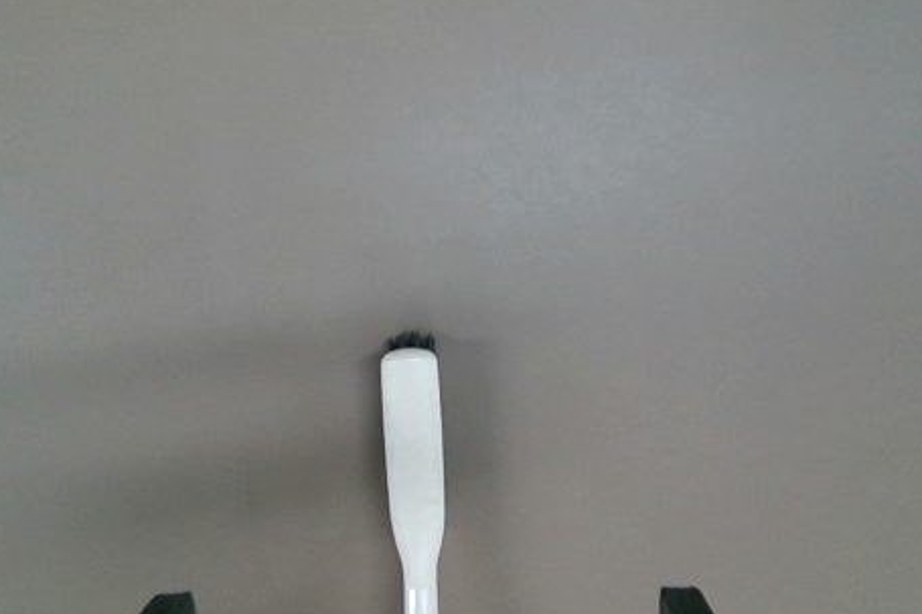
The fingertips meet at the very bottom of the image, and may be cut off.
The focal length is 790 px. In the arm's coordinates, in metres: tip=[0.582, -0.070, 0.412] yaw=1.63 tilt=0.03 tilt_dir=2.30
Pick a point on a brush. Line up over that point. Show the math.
Brush: at (410, 369)
Spot straight below the gripper: (446, 345)
Offset right in the picture ≈ -0.024 m
Offset up in the picture ≈ -0.010 m
Picture right, in the arm's axes = (cos(yaw), sin(yaw)) = (cos(1.63), sin(1.63)) = (-0.059, 0.998)
Picture up, in the arm's axes = (-sin(yaw), cos(yaw)) = (-0.998, -0.059)
Move = offset right × picture right + offset up × picture up = -0.024 × (-0.059, 0.998) + (-0.010) × (-0.998, -0.059) = (0.011, -0.023) m
Goal = tip + move = (0.582, -0.070) + (0.011, -0.023) = (0.593, -0.093) m
Length of the move = √(0.011² + (-0.023)²) = 0.025 m
Already lined up (within 0.02 m)? 0.025 ≥ 0.02, so no
